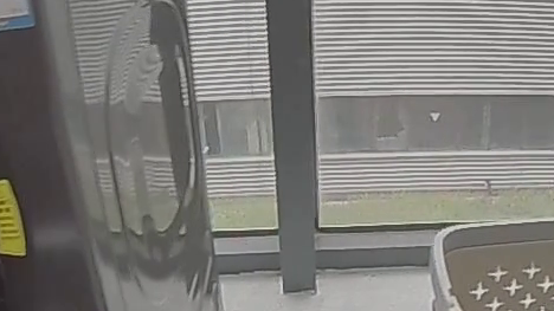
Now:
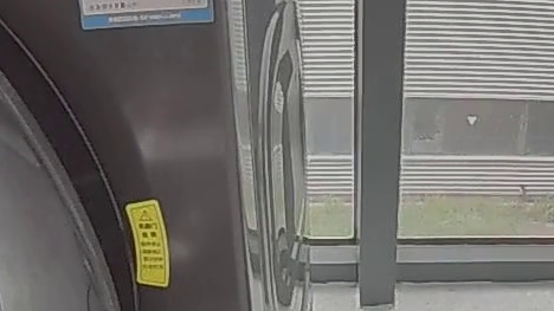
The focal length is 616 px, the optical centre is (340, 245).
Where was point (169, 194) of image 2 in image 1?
[24, 178]
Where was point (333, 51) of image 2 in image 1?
[246, 47]
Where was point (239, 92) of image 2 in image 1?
[73, 89]
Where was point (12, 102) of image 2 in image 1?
out of view
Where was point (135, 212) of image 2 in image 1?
out of view
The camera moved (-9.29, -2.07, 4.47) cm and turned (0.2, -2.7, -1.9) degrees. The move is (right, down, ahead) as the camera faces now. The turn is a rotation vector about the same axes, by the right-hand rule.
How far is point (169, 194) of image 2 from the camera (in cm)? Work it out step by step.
Match in image 1: (24, 178)
Lens distortion: too large to triangulate
Estimated depth ≈ 32.7 cm
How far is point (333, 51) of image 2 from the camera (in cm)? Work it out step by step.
Match in image 1: (246, 47)
Lens distortion: too large to triangulate
Estimated depth ≈ 102.6 cm
